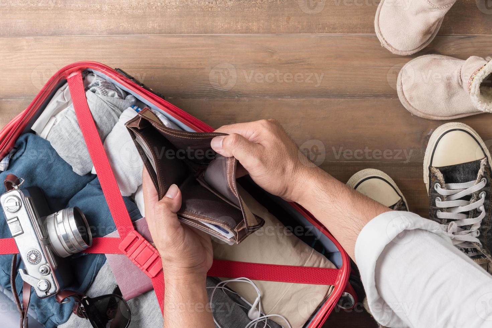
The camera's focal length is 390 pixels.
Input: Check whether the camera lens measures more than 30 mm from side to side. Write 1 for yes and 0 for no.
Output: 1
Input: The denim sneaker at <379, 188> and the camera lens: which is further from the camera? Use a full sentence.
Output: Comparing the denim sneaker at <379, 188> with the camera lens, the object at greater depth is the denim sneaker.
